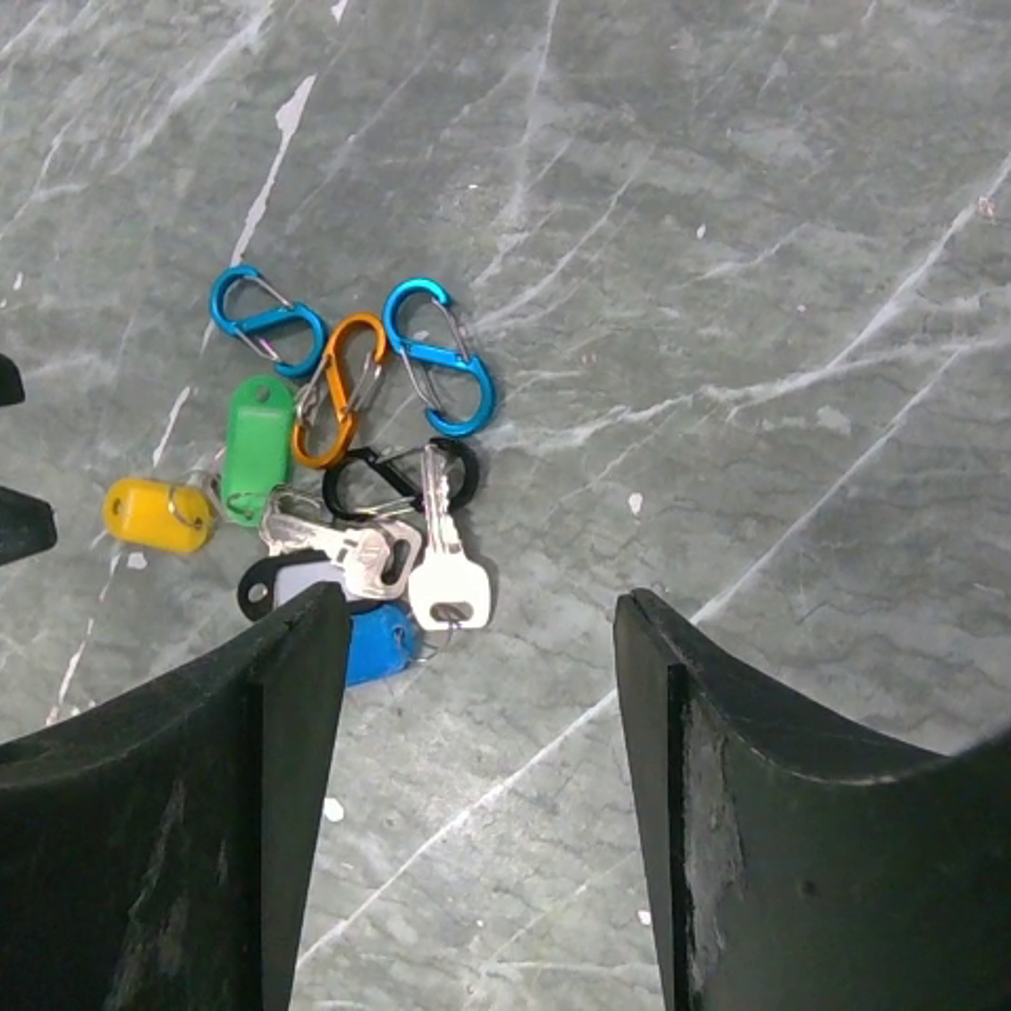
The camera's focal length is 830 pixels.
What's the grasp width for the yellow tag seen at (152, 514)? I'd estimate 2.2 centimetres.
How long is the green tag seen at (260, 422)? I make the green tag seen at (260, 422) about 4.9 centimetres.
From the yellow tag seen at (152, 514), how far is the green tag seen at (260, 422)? I get 5.4 centimetres.
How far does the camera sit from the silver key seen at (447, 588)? Roughly 23.9 centimetres.
